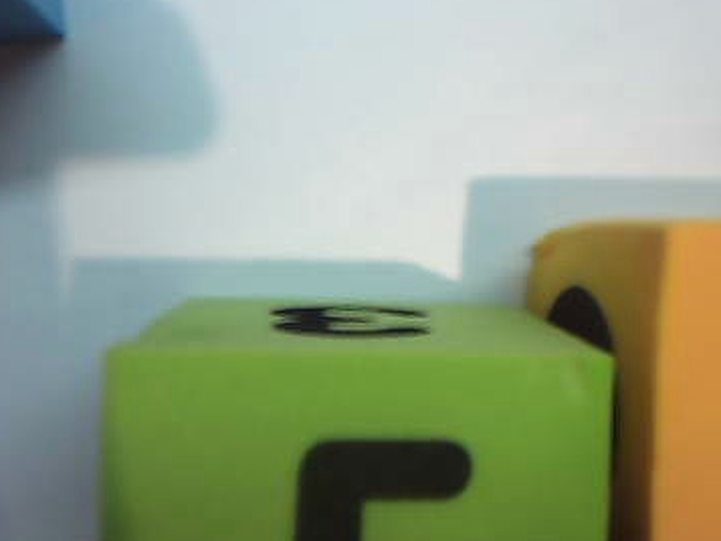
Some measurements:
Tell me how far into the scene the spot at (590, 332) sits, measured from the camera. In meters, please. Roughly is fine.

Estimated at 0.11 m.

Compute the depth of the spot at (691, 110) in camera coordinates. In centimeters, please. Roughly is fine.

Looks like 15 cm.

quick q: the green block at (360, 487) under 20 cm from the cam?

yep

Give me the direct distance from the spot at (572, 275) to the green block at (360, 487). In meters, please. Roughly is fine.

Roughly 0.05 m in a straight line.

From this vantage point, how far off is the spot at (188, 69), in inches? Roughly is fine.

Roughly 5 in.

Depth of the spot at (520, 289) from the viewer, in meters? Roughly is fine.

That's 0.14 m.

